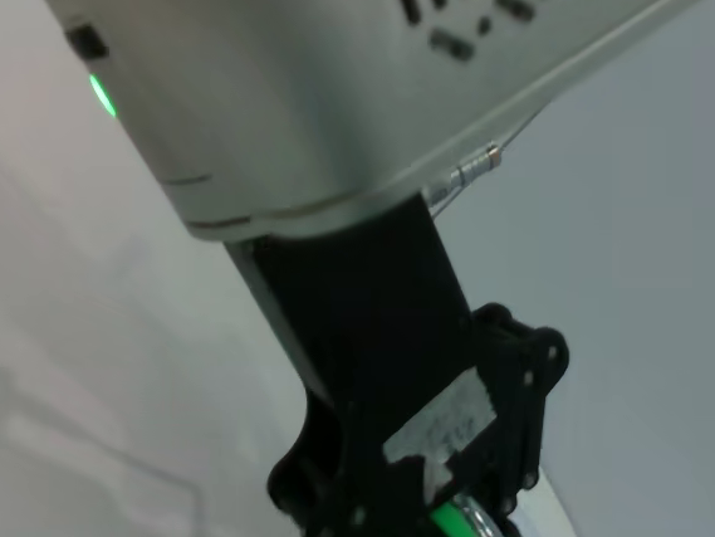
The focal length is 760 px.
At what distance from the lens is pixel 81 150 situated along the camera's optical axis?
0.340m

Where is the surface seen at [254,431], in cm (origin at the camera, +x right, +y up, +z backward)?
(-4.7, -7.4, -34.8)

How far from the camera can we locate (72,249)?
31.7cm

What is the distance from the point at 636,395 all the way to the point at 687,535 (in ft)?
0.255

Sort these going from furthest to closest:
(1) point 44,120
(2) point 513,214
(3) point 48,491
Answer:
1. (2) point 513,214
2. (1) point 44,120
3. (3) point 48,491

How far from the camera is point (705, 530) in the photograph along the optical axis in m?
0.401

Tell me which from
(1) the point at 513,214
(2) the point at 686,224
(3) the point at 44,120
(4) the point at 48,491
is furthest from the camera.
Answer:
(1) the point at 513,214

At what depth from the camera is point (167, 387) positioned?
323 millimetres

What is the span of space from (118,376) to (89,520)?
2.25 inches

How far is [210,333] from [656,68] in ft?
0.969

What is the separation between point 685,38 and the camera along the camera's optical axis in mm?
427

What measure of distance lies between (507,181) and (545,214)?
40 millimetres

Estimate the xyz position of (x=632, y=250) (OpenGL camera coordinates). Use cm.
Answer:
(16.2, 1.0, -44.7)

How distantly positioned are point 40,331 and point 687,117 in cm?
34.9

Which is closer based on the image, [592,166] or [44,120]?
[44,120]

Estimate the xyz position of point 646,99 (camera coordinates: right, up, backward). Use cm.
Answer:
(17.0, 9.9, -44.5)

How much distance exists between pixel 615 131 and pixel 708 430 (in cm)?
18.1

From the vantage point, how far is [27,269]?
299 millimetres

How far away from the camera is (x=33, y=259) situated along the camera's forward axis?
11.90 inches

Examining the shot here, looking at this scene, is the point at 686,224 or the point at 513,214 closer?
the point at 686,224

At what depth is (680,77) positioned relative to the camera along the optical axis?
1.409 feet

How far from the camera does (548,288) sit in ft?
1.605
